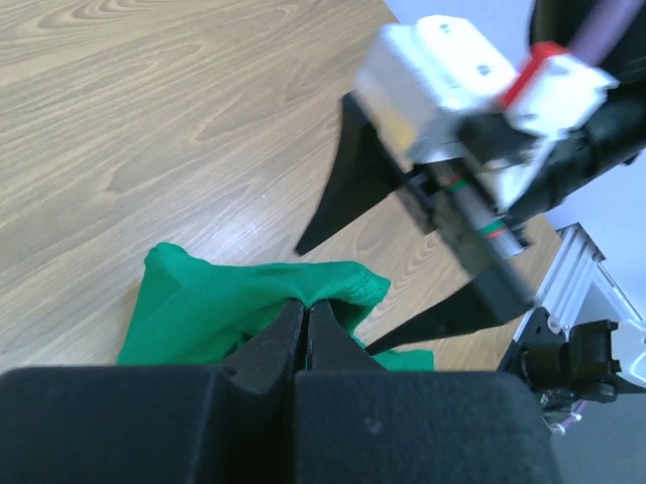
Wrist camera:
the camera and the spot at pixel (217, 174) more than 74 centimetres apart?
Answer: no
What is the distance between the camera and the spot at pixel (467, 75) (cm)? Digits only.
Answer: 12.0
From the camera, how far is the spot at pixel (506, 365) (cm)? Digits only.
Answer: 55.8
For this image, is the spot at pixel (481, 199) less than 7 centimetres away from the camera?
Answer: no
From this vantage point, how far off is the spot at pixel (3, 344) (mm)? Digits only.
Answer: 304
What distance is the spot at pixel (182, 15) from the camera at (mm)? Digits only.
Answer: 465
